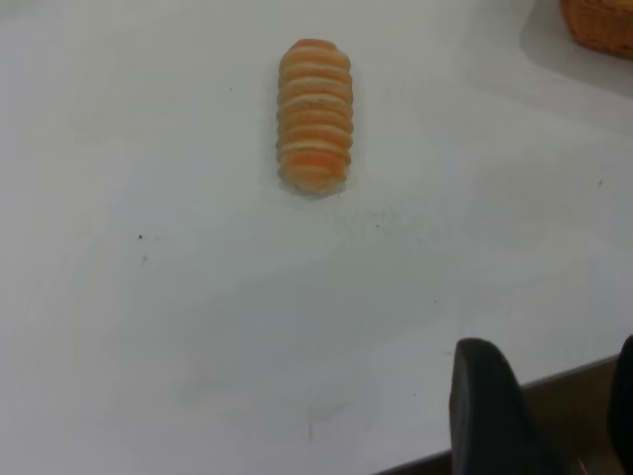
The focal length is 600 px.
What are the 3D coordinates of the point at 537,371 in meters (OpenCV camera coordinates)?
(0.149, 0.088, 0.424)

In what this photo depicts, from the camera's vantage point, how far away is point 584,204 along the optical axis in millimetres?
479

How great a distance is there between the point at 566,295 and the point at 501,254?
0.054 metres

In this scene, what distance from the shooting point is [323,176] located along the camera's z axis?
479 mm

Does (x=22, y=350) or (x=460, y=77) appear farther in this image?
(x=460, y=77)

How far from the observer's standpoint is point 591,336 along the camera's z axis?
0.431m

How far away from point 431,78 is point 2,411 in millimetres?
442

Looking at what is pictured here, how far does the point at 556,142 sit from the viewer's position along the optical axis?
0.507 meters

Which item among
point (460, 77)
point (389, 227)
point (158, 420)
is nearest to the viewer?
point (158, 420)

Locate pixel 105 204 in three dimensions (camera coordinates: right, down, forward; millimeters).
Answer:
(-186, -35, 520)

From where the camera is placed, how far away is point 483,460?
0.081 m

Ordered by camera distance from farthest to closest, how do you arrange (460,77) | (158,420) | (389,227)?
(460,77) → (389,227) → (158,420)

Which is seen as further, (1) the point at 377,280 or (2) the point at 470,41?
(2) the point at 470,41

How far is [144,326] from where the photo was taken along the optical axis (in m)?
0.467

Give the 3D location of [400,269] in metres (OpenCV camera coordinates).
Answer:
(0.059, 0.019, 0.468)

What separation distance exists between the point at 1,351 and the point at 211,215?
7.48 inches

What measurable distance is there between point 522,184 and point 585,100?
0.103m

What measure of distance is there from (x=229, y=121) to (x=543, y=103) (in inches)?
10.82

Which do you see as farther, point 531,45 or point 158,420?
point 531,45

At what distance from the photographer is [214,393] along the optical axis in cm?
43.8

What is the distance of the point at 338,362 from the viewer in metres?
0.439

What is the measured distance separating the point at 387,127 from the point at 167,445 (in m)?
0.312

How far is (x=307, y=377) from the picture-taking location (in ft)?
1.432
